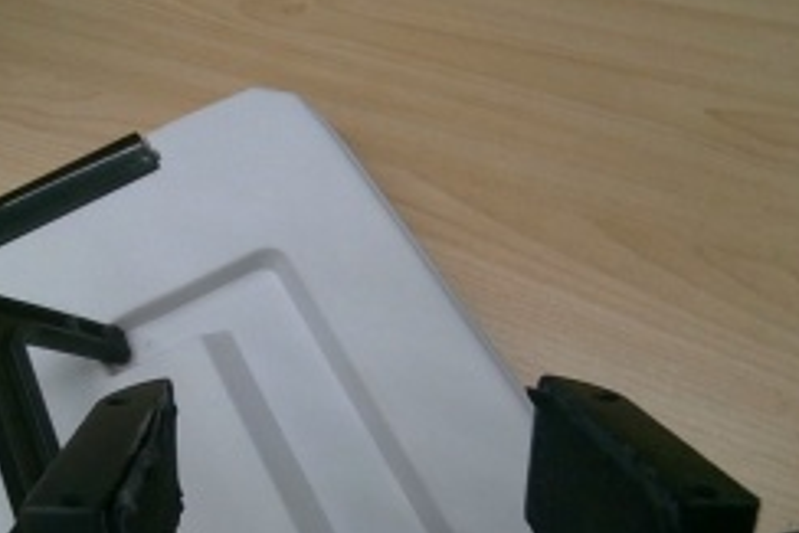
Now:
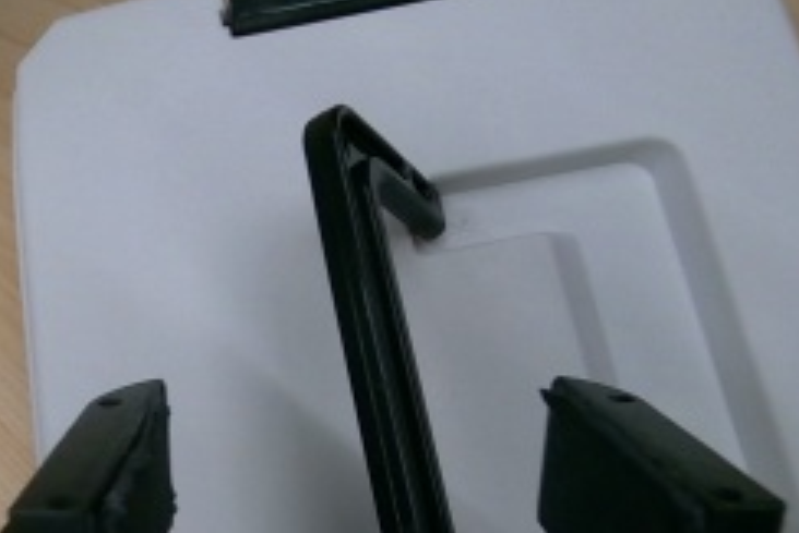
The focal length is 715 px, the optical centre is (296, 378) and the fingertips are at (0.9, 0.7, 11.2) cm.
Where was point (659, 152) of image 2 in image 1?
[273, 256]
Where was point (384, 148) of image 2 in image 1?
[38, 312]
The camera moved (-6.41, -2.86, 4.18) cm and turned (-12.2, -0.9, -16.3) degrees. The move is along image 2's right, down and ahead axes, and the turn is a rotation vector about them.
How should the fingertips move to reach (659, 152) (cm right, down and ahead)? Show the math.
In image 1: (273, 256)
Lens distortion: small
Corrected for the turn = (273, 256) rotated by (12.2, 0.9, 16.3) degrees = (343, 93)
Disparity in x = 343 - 659 = -316 px
Pixels from centre = 343 - 296 = 47 px
Depth = (focal length × move right - pixels from centre × move ahead) / disparity = (715 × (-6.41) - 47 × 4.18) / (-316) = (-4583.15 - 196.46) / (-316) = -4779.61 / (-316) = 15.1 cm
Right of the camera = (x - centre x) × depth / focal length = (659 - 296) × 15.1 / 715 = 7.7 cm
Down from the camera = (y - centre y) × depth / focal length = (152 - 378) × 15.1 / 715 = -4.8 cm
From the fingertips = (right, down, depth) - fingertips = (7.7, -4.8, 15.1) - (0.9, 0.7, 11.2) = (6.8, -5.5, 3.9) cm
Between the fingers? no
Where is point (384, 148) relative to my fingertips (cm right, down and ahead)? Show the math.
In image 1: (38, 312)
Lens distortion: small
Corrected for the turn = (38, 312) rotated by (12.2, 0.9, 16.3) degrees = (89, 82)
Disparity in x = 89 - 384 = -295 px
Pixels from centre = 89 - 296 = -207 px
Depth = (focal length × move right - pixels from centre × move ahead) / disparity = (715 × (-6.41) - (-207) × 4.18) / (-295) = (-4583.15 - (-865.26)) / (-295) = -3717.89 / (-295) = 12.6 cm
Right of the camera = (x - centre x) × depth / focal length = (384 - 296) × 12.6 / 715 = 1.6 cm
Down from the camera = (y - centre y) × depth / focal length = (148 - 378) × 12.6 / 715 = -4.1 cm
From the fingertips = (right, down, depth) - fingertips = (1.6, -4.1, 12.6) - (0.9, 0.7, 11.2) = (0.7, -4.8, 1.4) cm
Between the fingers? no
